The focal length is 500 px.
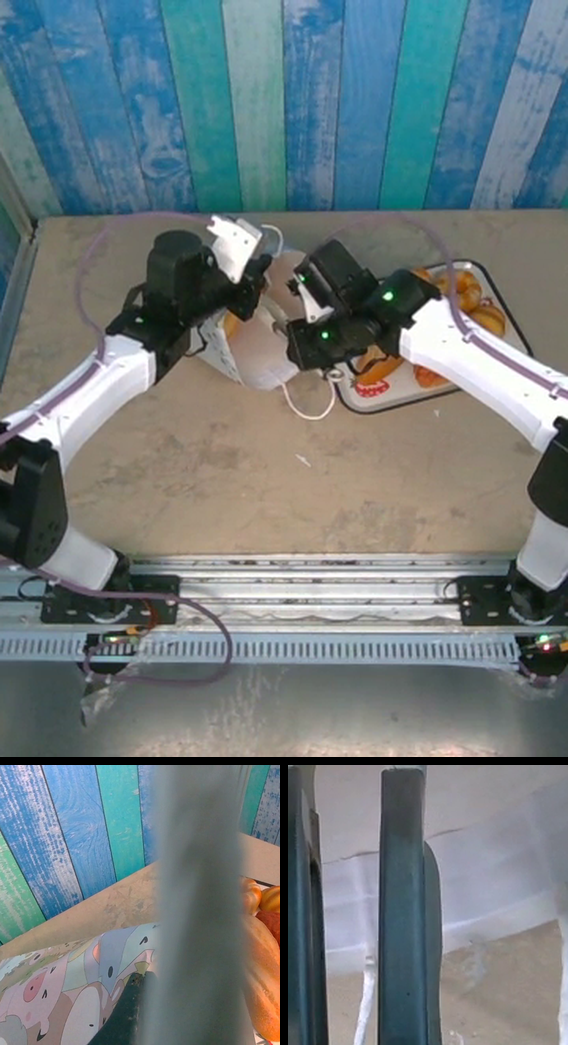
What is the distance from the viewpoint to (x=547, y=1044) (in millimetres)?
265

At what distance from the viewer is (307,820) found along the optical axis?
8.6 centimetres

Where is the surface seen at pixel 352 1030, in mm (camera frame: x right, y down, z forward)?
(-43, 71, 279)

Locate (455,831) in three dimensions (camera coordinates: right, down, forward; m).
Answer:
(0.012, -0.034, 0.241)

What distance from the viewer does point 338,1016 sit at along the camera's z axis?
0.920ft

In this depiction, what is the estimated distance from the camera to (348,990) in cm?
28.0

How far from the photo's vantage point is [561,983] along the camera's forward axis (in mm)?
265

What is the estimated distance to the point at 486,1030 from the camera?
269mm

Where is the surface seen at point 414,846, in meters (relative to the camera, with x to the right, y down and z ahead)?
(-0.002, -0.010, 0.083)

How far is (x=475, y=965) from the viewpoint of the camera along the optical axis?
0.271 metres

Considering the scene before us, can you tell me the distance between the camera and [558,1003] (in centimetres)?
26.5

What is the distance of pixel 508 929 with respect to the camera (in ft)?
0.864
